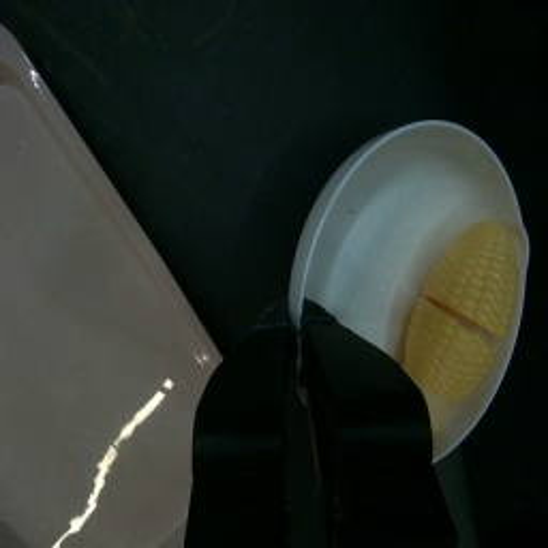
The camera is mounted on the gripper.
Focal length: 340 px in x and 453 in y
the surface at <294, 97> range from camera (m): 0.156
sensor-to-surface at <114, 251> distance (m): 0.152
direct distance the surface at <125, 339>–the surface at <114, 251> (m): 0.032
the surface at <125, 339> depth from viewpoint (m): 0.159
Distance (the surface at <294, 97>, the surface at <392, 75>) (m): 0.050
